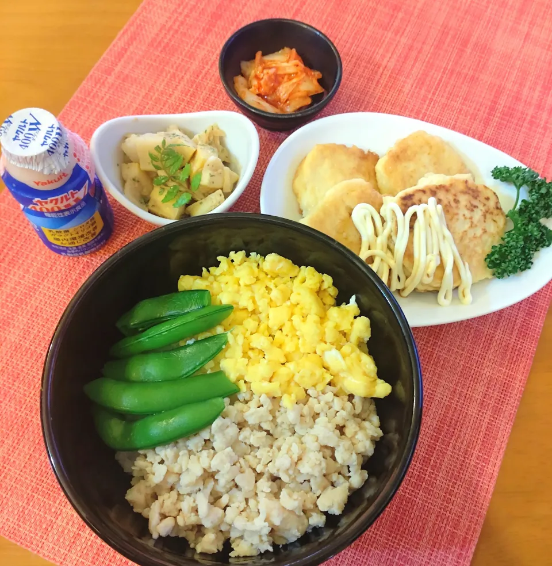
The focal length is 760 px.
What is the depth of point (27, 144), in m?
0.37
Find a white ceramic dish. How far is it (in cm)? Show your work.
Position in the image: (190, 124)
Edge pixels: (92, 157), (258, 142)
Apparent size = √((258 − 92)² + (157 − 142)²) = 167 px
True size ≈ 9.8 cm
Depth = focal length × true size ÷ apparent size = 760 × 9.8 ÷ 167 = 44.6 cm
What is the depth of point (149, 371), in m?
0.38
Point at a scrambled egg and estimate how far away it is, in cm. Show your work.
Position in the image: (287, 329)
Edge pixels: (183, 275), (387, 394)
Apparent size = √((387 − 183)² + (394 − 275)²) = 236 px
True size ≈ 12.3 cm
Depth = focal length × true size ÷ apparent size = 760 × 12.3 ÷ 236 = 39.6 cm
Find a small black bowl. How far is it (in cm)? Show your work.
Position in the image: (272, 43)
Edge pixels: (222, 50), (340, 80)
Apparent size = √((340 − 222)² + (80 − 50)²) = 122 px
True size ≈ 7.8 cm
Depth = focal length × true size ÷ apparent size = 760 × 7.8 ÷ 122 = 48.6 cm
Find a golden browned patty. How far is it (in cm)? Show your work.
Position in the image: (462, 221)
Edge pixels: (439, 175), (482, 278)
Apparent size = √((482 − 439)² + (278 − 175)²) = 112 px
True size ≈ 6.5 cm
Depth = focal length × true size ÷ apparent size = 760 × 6.5 ÷ 112 = 44.1 cm
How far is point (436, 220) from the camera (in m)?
0.43
